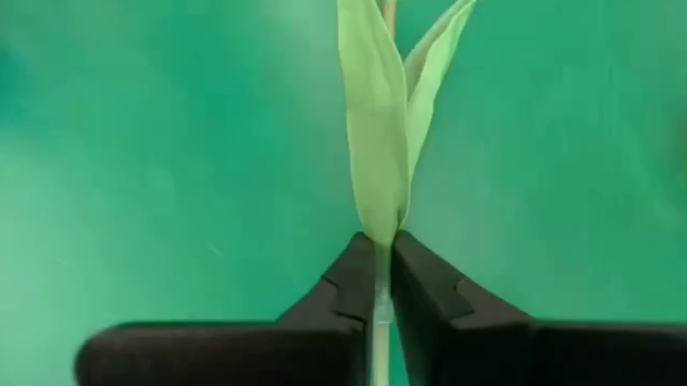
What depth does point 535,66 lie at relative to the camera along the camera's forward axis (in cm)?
14.0

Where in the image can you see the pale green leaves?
[376,149]

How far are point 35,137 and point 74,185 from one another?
3.0 cm

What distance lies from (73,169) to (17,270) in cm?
4.6

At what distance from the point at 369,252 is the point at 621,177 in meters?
0.107

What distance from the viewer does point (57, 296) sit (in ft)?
0.457

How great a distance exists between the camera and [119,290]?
0.138 m

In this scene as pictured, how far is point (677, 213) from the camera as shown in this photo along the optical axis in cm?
12.6

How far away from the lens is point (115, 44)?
0.157m

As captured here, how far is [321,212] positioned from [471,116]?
0.070 m

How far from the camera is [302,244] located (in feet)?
0.445

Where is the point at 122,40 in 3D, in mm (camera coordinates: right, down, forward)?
(-100, -69, 157)

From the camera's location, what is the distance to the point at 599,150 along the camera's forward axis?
0.433ft

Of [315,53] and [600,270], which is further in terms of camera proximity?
[315,53]

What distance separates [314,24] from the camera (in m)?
0.151

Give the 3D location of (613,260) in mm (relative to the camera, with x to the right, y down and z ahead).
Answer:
(97, 24, 125)

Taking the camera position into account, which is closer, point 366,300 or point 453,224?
point 366,300
